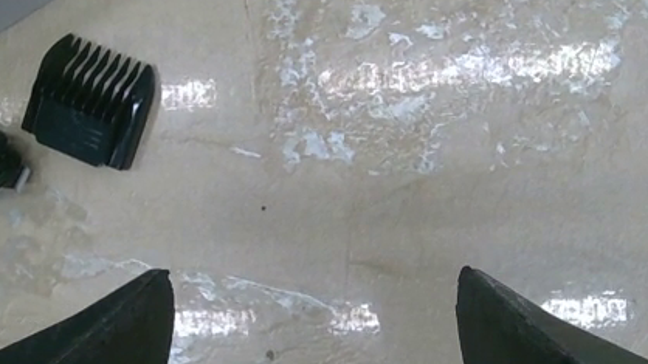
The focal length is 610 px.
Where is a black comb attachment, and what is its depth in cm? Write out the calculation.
Position in the image: (95, 92)
Edges: (36, 82), (145, 123)
Size in pixels = √((145 - 36)² + (123 - 82)²) = 116 px
Actual size ≈ 5.0 cm
Depth = focal length · actual size / size in pixels = 610 · 5.0 / 116 = 26.3 cm
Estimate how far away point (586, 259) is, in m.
0.24
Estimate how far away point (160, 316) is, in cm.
13.5
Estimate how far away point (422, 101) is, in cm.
24.4
